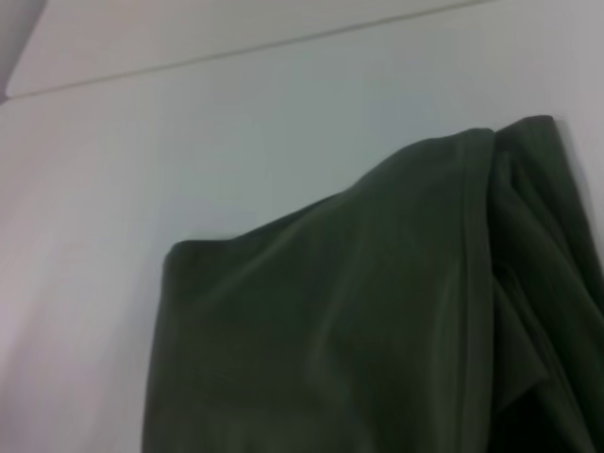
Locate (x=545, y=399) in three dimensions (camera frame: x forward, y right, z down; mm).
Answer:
(237, 97, 71)

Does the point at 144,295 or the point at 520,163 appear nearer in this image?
the point at 520,163

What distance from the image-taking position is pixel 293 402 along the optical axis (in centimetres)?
31.2

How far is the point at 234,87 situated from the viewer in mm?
478

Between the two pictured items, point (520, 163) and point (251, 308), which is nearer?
point (520, 163)

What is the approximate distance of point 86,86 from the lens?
2.093 ft

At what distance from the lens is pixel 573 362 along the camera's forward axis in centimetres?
24.0

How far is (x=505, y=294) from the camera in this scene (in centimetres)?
26.3

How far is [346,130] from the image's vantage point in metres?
0.384

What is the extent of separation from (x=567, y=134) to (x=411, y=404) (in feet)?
0.515

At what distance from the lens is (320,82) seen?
42.0 centimetres

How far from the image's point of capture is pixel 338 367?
301 millimetres

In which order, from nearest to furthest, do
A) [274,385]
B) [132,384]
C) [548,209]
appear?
[548,209], [274,385], [132,384]

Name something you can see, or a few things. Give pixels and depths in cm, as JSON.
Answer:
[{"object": "shirt", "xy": [358, 331], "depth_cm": 30.3}]

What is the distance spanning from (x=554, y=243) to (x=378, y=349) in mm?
99

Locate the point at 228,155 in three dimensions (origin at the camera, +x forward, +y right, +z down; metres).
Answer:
(0.445, -0.061, -0.056)

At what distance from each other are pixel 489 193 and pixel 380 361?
100 mm

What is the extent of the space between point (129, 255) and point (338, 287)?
0.694ft
